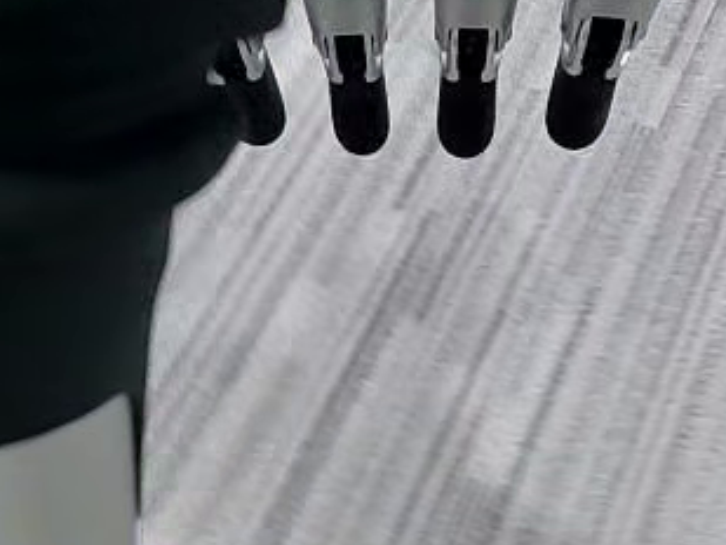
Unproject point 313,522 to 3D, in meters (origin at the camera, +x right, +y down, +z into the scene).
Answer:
(-0.038, 0.197, 0.580)

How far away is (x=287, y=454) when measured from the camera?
0.603 meters

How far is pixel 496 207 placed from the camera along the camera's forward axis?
0.646 metres

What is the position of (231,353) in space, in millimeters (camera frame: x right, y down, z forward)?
(-112, 70, 641)

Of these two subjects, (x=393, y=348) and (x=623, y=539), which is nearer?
(x=623, y=539)

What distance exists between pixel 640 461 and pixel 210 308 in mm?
379

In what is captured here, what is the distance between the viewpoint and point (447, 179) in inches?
26.11

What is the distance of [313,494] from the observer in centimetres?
58.8

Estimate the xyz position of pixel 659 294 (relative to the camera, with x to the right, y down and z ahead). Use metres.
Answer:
(0.243, 0.018, 0.595)

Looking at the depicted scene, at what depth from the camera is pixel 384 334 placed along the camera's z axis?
24.55 inches

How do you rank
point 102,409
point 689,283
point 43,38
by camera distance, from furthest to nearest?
point 689,283 → point 102,409 → point 43,38

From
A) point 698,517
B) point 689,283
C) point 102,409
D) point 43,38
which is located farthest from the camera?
point 689,283

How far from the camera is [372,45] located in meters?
0.164

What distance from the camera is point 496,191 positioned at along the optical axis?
651 millimetres

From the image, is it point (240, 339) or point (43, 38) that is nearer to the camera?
point (43, 38)

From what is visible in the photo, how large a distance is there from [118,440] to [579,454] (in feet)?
1.754

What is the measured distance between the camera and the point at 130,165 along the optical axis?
2.62 inches

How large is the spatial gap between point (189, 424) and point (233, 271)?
0.453 feet

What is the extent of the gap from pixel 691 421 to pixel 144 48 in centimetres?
57.8

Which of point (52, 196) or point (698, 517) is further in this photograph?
point (698, 517)

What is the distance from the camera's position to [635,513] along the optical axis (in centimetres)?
54.1

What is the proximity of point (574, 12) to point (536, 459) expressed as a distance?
48.3cm

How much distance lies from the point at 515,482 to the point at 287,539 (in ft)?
0.603
